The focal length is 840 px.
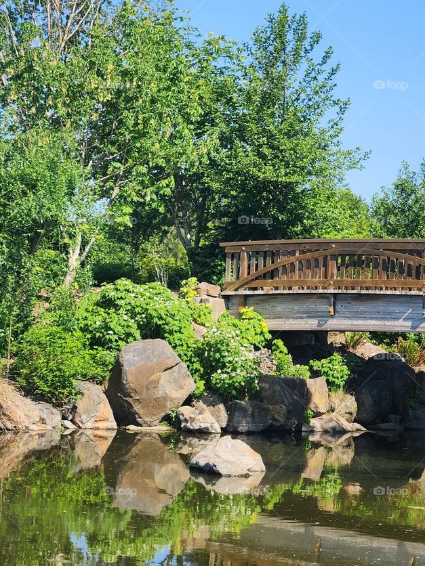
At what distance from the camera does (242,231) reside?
89.6 ft

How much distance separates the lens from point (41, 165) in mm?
19207

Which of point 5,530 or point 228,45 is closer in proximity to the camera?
point 5,530

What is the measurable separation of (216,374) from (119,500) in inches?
364

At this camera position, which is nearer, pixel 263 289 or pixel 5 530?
pixel 5 530

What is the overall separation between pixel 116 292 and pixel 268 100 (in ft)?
31.7

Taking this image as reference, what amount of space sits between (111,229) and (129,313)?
10142 mm

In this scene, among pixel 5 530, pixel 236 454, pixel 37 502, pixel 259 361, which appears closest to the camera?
pixel 5 530

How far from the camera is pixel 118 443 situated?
17.4 meters

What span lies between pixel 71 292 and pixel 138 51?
799 centimetres

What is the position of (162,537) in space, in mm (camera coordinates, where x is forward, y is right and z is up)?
(9527, -578, -2927)

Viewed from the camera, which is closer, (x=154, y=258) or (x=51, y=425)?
(x=51, y=425)

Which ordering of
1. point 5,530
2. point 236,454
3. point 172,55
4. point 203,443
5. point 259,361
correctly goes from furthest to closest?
point 172,55
point 259,361
point 203,443
point 236,454
point 5,530

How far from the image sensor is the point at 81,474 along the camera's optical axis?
13.5 m

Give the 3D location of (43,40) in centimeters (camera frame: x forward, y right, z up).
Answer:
(2742, -544, 780)

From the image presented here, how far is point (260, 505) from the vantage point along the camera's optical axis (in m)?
11.6

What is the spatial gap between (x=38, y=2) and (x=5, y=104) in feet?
26.4

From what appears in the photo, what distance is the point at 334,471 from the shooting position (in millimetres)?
14855

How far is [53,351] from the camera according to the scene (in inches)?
760

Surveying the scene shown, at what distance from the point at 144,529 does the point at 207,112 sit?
814 inches

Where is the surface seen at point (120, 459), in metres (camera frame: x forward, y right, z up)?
(15.26, -1.69, -3.24)

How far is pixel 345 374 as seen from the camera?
21998 mm

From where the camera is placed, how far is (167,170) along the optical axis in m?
26.3
